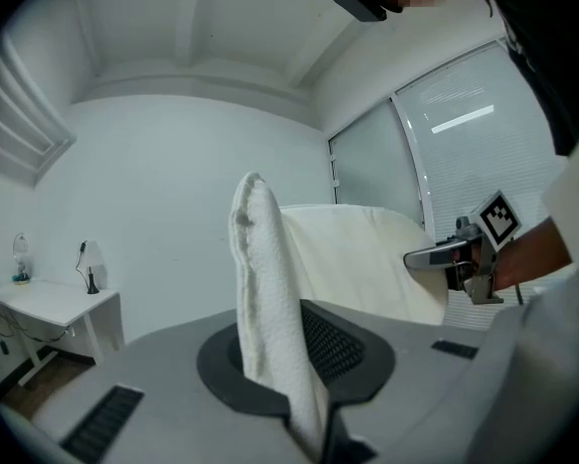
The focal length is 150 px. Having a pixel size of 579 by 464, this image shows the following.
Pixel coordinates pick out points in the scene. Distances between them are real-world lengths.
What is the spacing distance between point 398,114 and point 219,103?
5.849 feet

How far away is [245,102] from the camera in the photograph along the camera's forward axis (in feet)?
5.112

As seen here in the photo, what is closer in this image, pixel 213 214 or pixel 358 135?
pixel 213 214

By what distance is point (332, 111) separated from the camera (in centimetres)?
168.0

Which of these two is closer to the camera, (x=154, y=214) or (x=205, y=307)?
(x=154, y=214)

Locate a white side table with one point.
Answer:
(50, 307)

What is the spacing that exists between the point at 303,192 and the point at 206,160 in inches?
39.96

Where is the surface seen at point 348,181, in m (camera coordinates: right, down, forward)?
(0.664, -0.566, 1.595)

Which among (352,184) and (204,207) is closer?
(204,207)

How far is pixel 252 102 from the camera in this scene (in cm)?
160.3

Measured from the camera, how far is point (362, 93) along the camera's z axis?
4.110 feet

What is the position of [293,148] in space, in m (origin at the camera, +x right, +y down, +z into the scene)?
(0.039, -0.959, 1.600)

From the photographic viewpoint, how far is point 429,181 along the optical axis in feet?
2.915

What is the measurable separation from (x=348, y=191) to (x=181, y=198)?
1.651m

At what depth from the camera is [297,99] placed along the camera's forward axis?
1916 millimetres

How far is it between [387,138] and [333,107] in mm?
1029

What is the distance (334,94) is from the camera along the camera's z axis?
1602 mm

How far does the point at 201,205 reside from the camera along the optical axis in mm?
1160
